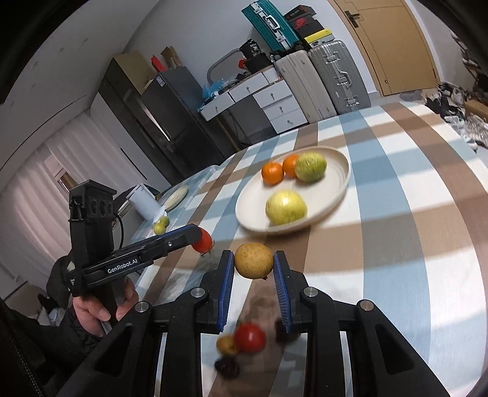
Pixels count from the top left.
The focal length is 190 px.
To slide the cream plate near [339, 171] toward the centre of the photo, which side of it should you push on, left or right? Right.
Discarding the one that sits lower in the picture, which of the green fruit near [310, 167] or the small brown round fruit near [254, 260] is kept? The green fruit.
